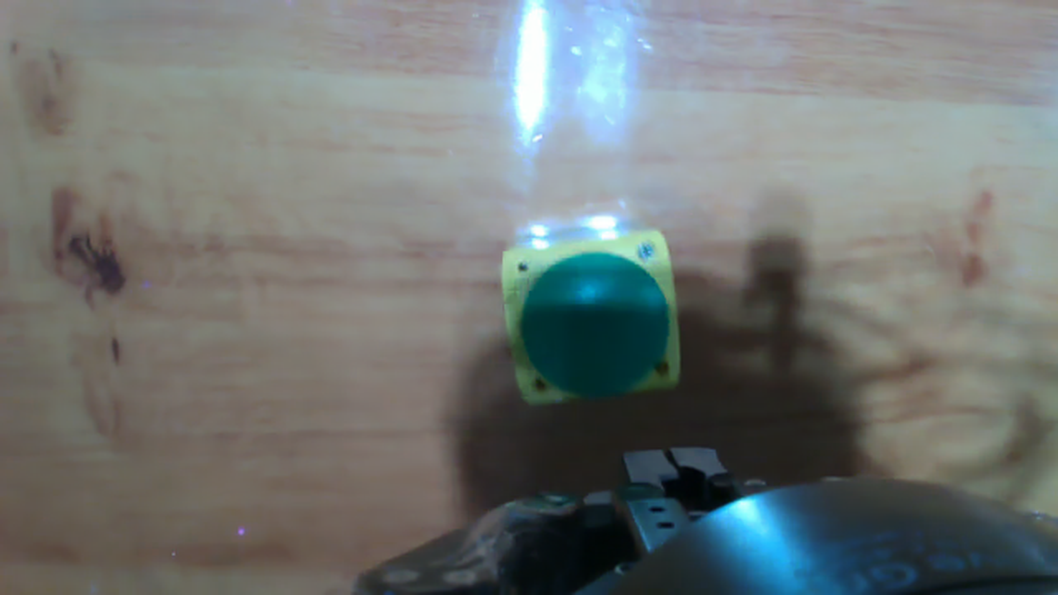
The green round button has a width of 6.0 cm.
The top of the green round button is 8.8 cm above the table.
